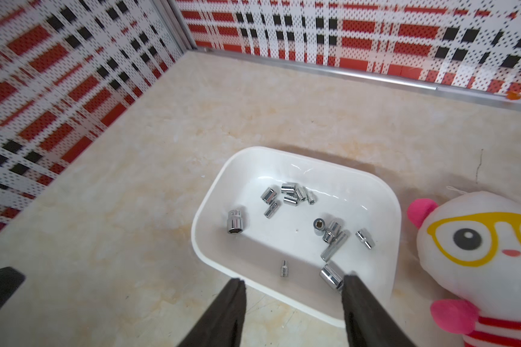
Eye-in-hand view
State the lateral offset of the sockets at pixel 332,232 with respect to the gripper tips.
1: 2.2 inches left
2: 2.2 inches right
2
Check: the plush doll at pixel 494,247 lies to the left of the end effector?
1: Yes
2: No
2
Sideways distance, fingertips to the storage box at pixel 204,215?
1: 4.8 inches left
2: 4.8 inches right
1
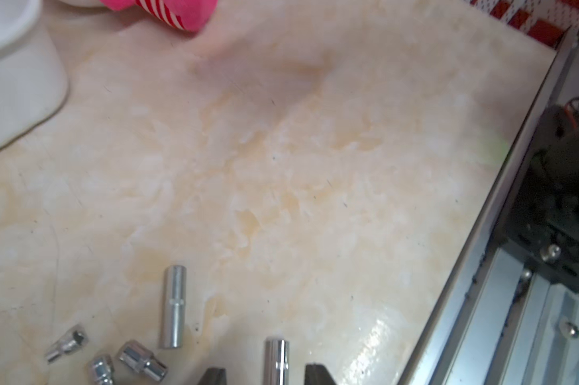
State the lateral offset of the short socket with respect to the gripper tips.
0.3 inches right
